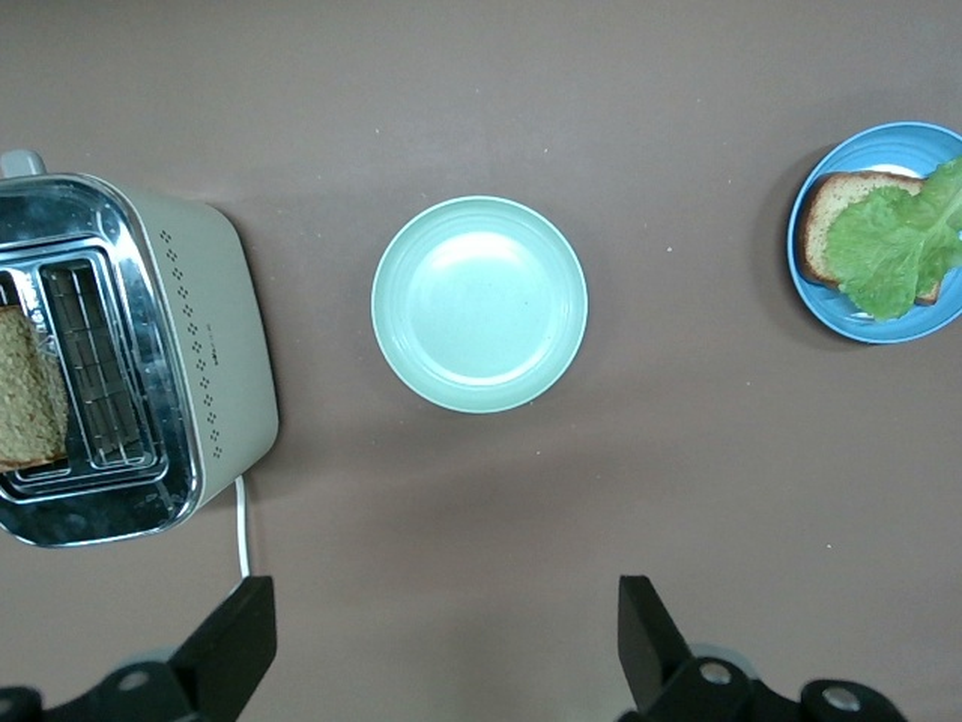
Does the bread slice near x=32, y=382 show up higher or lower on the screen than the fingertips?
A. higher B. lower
A. higher
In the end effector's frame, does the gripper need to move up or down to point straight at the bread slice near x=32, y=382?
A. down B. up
B. up
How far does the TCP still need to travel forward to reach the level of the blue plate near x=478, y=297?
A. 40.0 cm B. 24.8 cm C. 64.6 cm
A. 40.0 cm
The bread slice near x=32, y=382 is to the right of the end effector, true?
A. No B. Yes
A. No
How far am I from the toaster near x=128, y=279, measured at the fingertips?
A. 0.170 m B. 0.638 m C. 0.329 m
C. 0.329 m
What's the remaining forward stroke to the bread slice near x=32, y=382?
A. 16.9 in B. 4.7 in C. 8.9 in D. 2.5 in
C. 8.9 in
